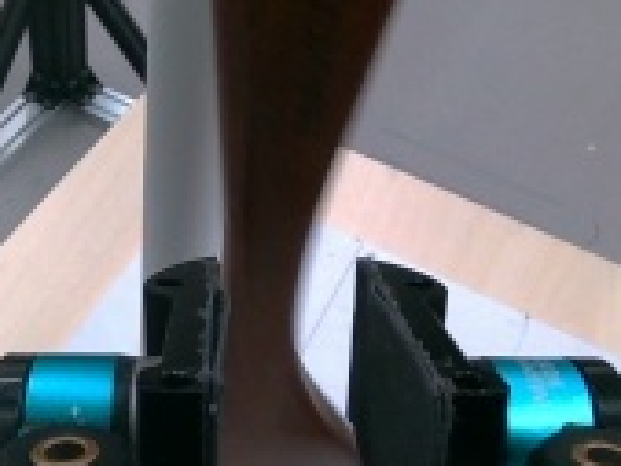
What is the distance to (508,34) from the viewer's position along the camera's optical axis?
76.08 inches

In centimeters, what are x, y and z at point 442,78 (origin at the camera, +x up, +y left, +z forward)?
(32.6, -27.4, 178.0)

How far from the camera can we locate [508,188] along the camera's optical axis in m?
1.601

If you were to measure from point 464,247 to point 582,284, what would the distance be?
89 millimetres

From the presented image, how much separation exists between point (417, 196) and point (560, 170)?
110.8cm

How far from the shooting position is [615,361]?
0.557 metres

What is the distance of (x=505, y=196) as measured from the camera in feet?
5.197

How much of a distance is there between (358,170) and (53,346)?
10.97 inches

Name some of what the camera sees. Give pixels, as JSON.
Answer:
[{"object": "spoon", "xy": [295, 126]}]

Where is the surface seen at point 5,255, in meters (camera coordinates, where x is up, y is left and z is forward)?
(-0.015, 0.211, 0.531)

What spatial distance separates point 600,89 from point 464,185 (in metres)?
0.494

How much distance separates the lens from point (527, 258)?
24.41 inches

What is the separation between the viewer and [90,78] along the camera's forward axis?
1510mm

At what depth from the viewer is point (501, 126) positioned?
1.715 m

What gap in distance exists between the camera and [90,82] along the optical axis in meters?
1.514
